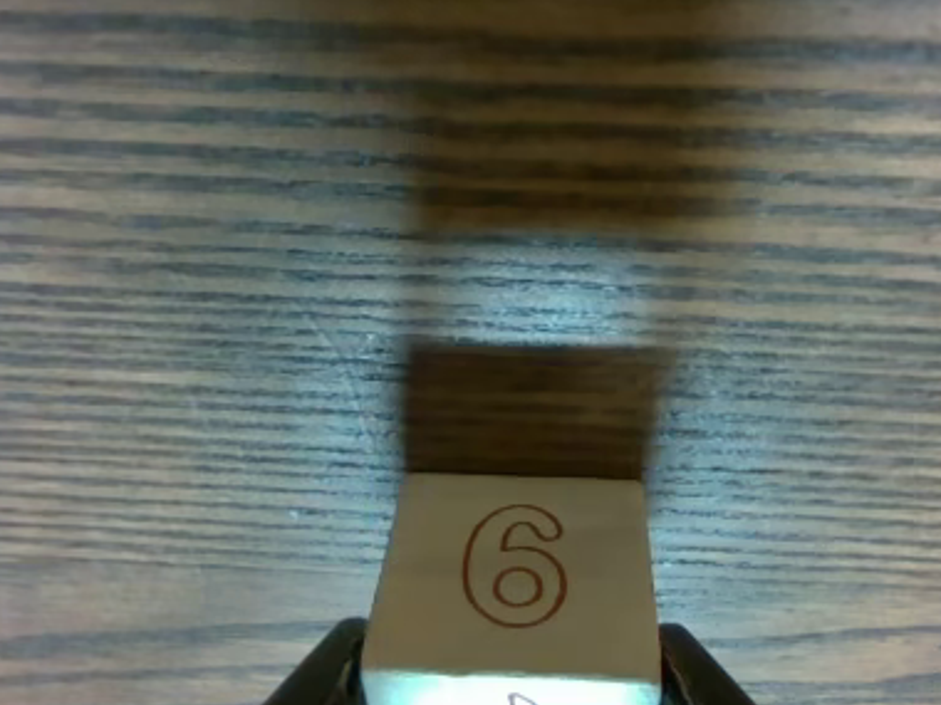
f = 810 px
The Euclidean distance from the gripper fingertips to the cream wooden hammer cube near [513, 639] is 15 mm.
